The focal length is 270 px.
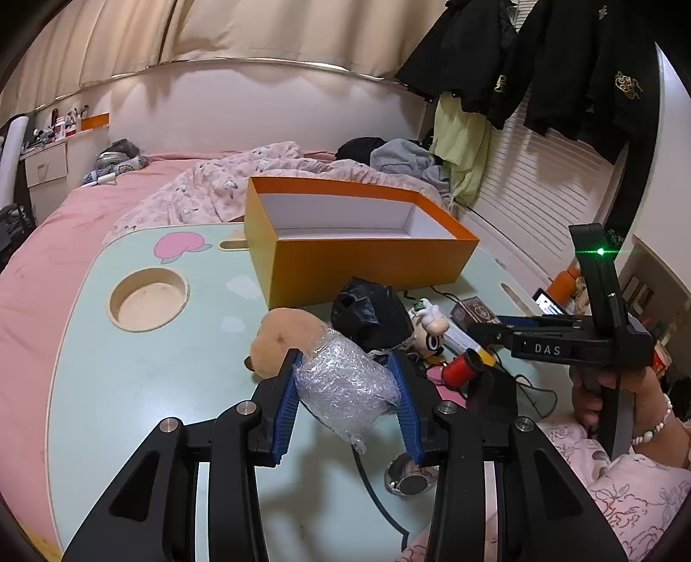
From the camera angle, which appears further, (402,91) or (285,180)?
(402,91)

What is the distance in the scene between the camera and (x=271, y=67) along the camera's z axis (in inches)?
37.24

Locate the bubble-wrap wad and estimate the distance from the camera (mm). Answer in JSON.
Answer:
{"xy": [345, 388], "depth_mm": 102}

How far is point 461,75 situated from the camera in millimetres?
686

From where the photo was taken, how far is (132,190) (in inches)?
30.03

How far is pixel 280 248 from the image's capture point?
0.17m

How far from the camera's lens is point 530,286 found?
765 millimetres

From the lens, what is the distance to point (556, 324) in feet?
0.65

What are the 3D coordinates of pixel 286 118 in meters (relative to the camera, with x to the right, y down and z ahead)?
(-0.302, -0.899, 1.162)

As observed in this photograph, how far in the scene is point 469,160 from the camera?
3.042 ft

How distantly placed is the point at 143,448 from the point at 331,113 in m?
1.52

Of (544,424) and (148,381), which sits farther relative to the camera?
(544,424)

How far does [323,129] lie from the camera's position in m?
1.25

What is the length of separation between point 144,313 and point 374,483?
21.1 cm

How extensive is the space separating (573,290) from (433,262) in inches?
26.18

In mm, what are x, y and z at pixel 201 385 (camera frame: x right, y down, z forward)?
(-90, 60, 142)

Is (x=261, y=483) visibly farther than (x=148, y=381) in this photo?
No

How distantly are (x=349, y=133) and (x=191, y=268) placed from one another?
1377 millimetres
